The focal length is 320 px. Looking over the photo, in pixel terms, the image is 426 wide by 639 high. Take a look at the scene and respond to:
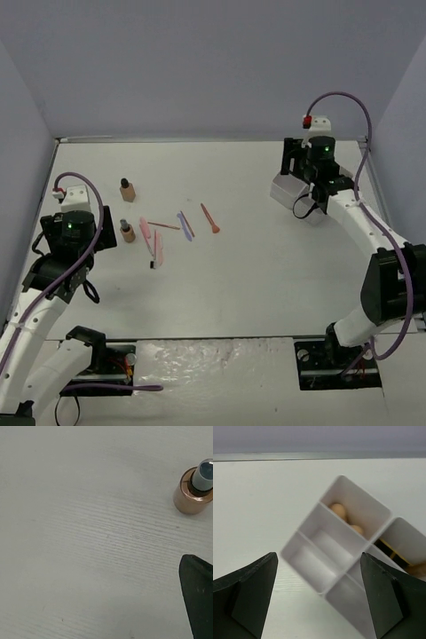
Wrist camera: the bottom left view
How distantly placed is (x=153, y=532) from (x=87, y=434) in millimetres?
136

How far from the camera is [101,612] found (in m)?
0.329

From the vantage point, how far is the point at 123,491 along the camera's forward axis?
347 millimetres

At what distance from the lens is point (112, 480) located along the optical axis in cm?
35.0

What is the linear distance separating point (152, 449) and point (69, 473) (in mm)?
97

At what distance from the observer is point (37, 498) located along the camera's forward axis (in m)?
0.354

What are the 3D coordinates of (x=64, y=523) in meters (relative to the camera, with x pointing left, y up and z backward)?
(0.046, 0.009, -0.347)

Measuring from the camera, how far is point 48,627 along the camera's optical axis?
0.331 m

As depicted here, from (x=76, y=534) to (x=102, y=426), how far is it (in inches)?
5.07

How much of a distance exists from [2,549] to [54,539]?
5.9cm

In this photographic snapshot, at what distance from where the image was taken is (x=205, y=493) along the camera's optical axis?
279 mm

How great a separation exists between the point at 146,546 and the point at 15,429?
206mm

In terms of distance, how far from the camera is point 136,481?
1.140 feet

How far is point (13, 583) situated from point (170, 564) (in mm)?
170

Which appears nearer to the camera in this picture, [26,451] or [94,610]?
[94,610]

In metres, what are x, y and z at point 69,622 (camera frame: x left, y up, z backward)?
(0.038, -0.094, -0.330)

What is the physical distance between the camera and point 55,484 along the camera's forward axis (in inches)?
13.96

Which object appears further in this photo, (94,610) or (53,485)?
(53,485)

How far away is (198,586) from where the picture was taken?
0.126 meters

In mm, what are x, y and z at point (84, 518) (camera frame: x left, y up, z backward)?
(24, 16, -346)
